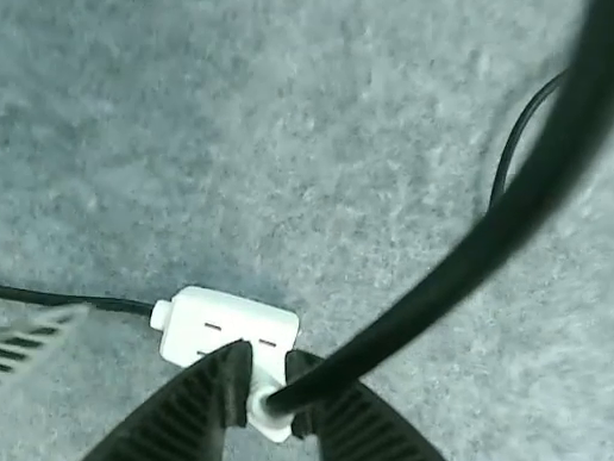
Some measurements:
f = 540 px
Report the depth value at the spot at pixel (x=533, y=399). Give it in millimeters.
=> 217 millimeters
From where this photo was taken, how far away is the outlet socket seen at (x=214, y=323) (millimeters)?
=> 201 millimeters
Tell me how far into the scene the spot at pixel (x=512, y=29) sits, measured from the camera. Give it in millimeters.
=> 196 millimeters
Tell me how far into the scene the spot at pixel (x=294, y=206) sits, measured from the camera. Give it in millimeters.
=> 210 millimeters
